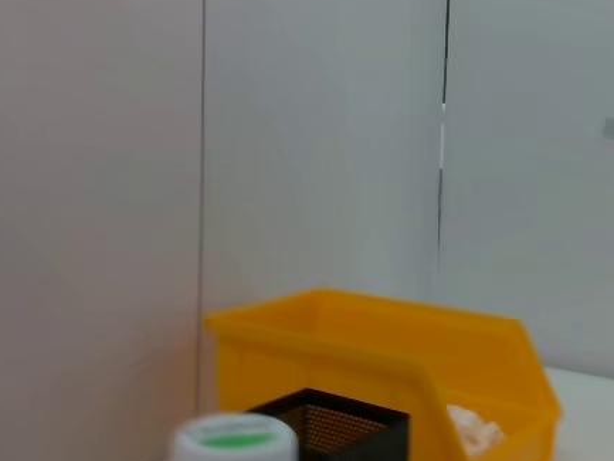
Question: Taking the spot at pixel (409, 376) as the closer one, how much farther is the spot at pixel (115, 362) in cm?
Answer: 10.8 cm, approximately.

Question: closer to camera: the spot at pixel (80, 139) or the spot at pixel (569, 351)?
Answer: The spot at pixel (80, 139) is nearer the lens.

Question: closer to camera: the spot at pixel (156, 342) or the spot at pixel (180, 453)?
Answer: The spot at pixel (180, 453) is in front.

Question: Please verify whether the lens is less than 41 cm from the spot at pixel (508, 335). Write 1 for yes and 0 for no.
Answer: 0

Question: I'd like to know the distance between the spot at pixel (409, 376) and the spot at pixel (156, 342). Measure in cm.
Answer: ~22.3 cm

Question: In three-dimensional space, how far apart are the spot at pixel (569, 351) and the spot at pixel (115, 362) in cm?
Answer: About 52.7 cm apart.

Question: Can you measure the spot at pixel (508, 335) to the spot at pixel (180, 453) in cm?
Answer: Just about 43.1 cm.

